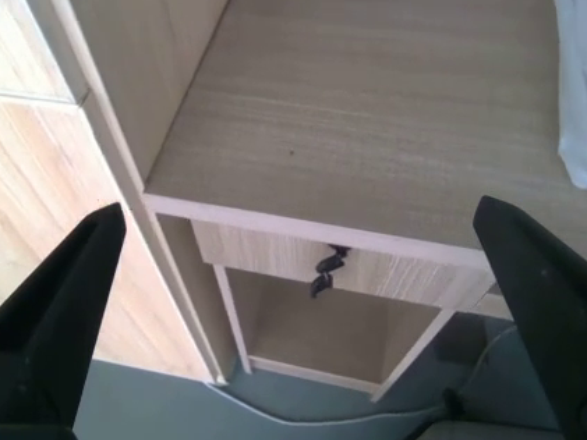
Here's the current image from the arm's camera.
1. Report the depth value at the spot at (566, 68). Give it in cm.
43.0
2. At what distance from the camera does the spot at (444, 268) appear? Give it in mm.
418
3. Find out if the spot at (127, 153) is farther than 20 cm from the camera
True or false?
True
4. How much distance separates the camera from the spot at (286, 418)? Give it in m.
0.943
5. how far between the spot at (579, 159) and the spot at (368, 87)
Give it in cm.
19.1
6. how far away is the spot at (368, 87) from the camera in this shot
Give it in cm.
45.8
